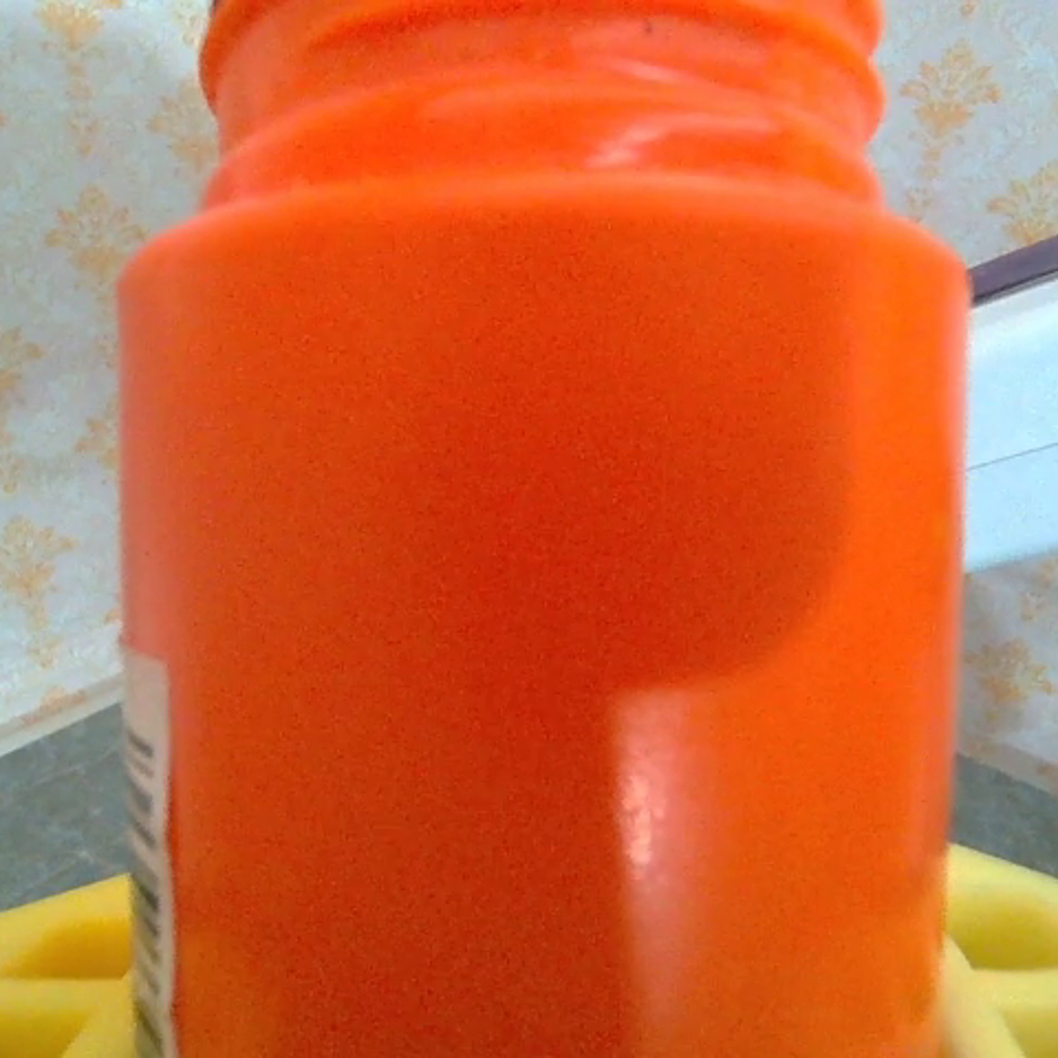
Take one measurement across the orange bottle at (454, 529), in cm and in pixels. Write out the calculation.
Actual size ≈ 5.1 cm
Edge pixels: (124, 529), (957, 529)
Size in pixels = 957 − 124 = 833 px
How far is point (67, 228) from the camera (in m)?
0.49
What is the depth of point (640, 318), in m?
0.04
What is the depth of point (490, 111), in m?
0.05
